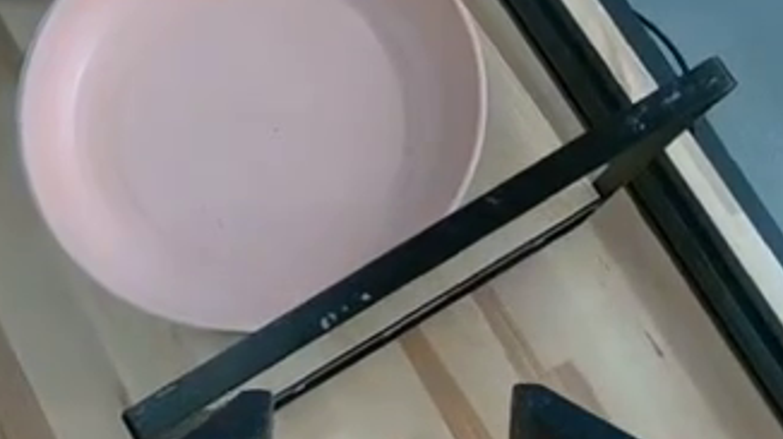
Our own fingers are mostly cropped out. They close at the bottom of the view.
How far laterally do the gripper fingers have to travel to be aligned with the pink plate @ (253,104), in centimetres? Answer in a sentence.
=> The side offset from the fingertips to the pink plate @ (253,104) works out to 4.0 cm to the left.
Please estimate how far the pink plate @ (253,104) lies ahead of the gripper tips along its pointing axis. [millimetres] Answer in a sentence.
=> Depth-wise, along the approach, the pink plate @ (253,104) lies in front of the fingers by 260 mm.
